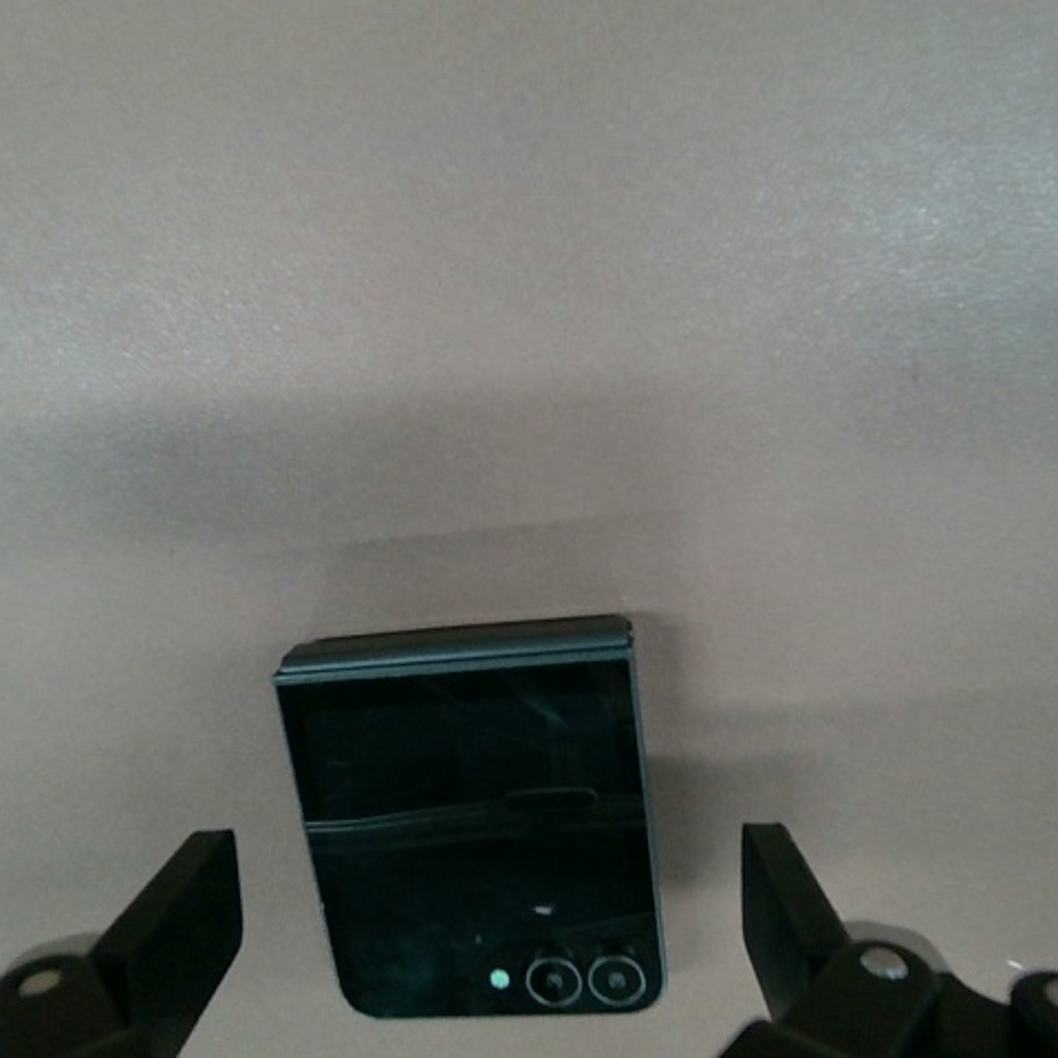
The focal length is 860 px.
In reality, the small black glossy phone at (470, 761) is 6.5 cm wide.
